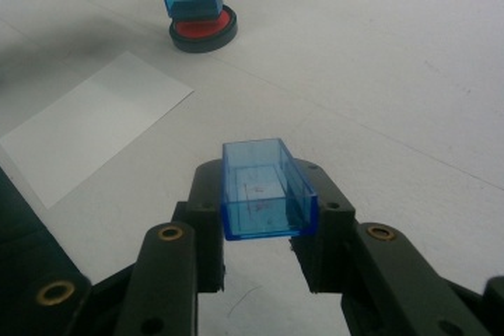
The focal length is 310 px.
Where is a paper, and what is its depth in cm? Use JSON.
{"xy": [63, 143], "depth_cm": 25.5}
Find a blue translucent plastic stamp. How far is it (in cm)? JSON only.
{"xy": [259, 207], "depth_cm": 8.0}
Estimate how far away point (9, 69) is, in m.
0.33
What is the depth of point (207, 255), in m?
0.08
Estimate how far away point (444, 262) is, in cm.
16.1
